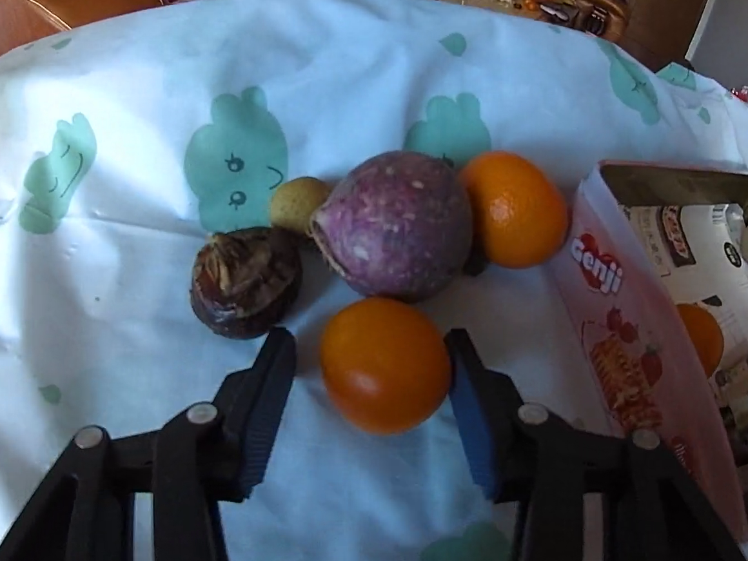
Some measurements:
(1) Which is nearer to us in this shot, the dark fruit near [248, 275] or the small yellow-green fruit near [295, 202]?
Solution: The dark fruit
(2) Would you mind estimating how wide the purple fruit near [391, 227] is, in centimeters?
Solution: 4.7 centimeters
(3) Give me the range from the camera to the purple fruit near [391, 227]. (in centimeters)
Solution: 11.0 centimeters
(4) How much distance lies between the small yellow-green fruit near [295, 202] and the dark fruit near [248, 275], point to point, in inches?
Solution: 1.4 inches
